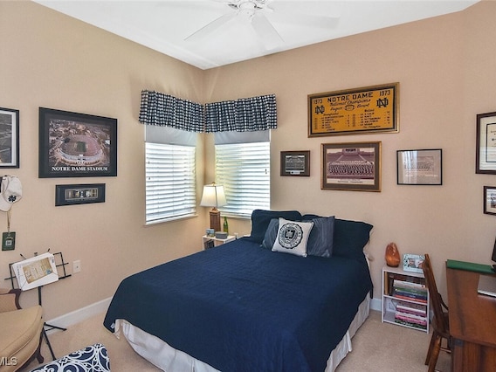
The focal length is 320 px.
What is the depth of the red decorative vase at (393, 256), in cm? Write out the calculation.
Endpoints: (392, 242), (392, 267)
Real span ≈ 25.0 cm
Span in pixels = 267 − 242 = 25 px
Depth = focal length × real span / span in pixels = 320 × 25.0 / 25 = 320.0 cm
